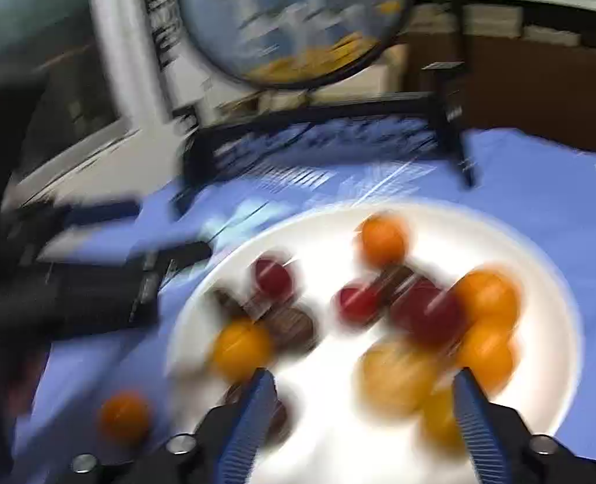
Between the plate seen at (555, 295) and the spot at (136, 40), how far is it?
About 57.1 in.

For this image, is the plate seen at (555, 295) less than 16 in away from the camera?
yes

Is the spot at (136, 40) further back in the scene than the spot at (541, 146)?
yes

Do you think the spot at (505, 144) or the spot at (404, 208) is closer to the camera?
Going with the spot at (404, 208).

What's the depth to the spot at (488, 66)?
Looks like 34.4 in.

